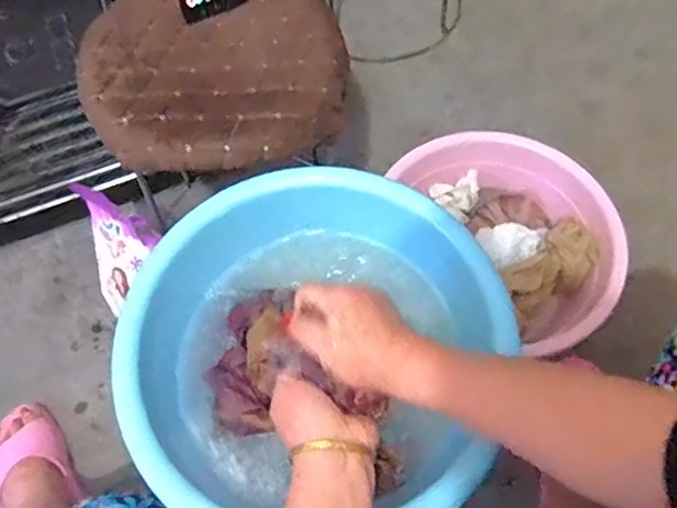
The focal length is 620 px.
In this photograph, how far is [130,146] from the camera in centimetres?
64.8

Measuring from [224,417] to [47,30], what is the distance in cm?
95.5

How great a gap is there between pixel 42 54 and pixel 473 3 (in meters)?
0.882

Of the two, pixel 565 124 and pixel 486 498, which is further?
pixel 565 124

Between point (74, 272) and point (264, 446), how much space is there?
0.640 meters

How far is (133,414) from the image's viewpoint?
522 millimetres

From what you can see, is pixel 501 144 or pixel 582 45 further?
pixel 582 45

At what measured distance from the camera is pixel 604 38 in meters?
1.326

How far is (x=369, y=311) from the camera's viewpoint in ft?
1.599

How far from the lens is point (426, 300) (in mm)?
641

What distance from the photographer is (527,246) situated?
37.73 inches

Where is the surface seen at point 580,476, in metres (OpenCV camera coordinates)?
(0.154, 0.141, 0.408)

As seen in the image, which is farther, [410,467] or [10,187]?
[10,187]

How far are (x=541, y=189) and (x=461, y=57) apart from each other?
42.8 centimetres

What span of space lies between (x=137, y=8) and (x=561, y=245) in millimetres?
662

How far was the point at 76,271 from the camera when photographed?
1.064 m

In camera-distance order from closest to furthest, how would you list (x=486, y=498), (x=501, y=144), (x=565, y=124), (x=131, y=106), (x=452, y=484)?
(x=452, y=484)
(x=131, y=106)
(x=486, y=498)
(x=501, y=144)
(x=565, y=124)

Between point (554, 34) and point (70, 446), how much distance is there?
1.205 m

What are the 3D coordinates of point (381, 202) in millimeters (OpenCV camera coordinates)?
(42, -52, 620)

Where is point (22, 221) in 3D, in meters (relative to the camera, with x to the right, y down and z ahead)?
(-0.552, -0.058, 1.066)

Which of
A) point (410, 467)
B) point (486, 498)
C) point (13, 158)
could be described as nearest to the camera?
point (410, 467)

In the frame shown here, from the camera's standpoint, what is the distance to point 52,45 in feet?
3.802

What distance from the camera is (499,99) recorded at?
126.5 cm
